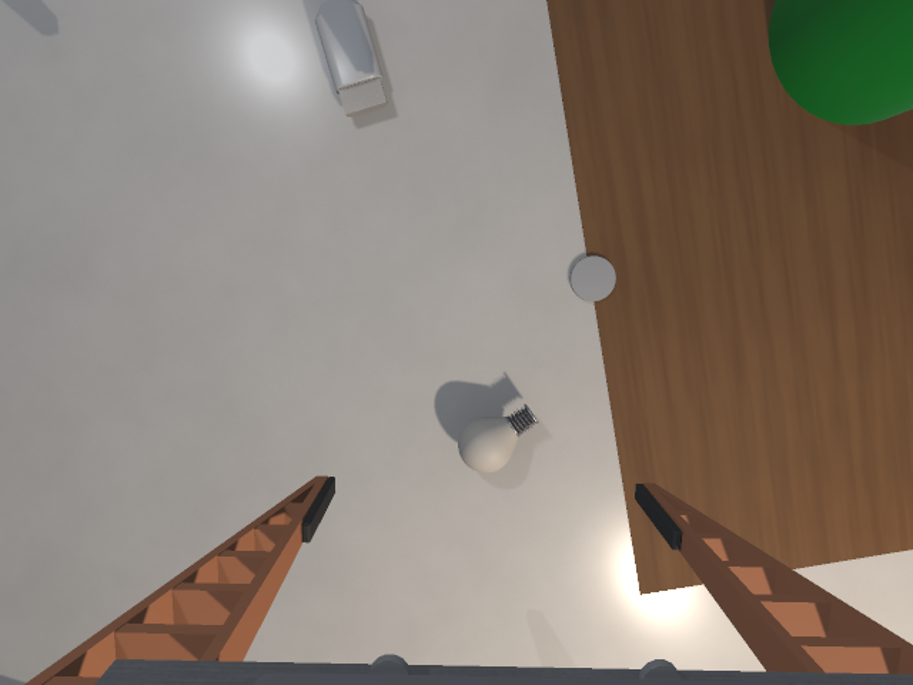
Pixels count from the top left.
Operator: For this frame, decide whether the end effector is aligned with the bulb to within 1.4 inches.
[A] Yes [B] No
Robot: A
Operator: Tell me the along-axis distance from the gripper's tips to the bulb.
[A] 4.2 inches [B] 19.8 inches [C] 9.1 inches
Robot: A
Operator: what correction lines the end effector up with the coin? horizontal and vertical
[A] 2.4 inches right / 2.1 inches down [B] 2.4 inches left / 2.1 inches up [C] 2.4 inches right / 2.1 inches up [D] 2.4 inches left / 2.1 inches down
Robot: C
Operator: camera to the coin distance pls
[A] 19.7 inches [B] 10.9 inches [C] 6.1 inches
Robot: B
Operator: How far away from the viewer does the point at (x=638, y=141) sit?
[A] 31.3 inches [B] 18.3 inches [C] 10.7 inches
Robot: C
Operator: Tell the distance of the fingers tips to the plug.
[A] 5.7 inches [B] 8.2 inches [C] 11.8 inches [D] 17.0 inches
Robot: B
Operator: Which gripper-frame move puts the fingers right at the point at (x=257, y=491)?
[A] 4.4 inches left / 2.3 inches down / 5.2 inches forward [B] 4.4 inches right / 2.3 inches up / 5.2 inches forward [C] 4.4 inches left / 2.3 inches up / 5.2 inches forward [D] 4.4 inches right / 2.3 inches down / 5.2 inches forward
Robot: A
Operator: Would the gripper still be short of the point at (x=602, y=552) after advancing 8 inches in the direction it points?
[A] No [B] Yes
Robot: A
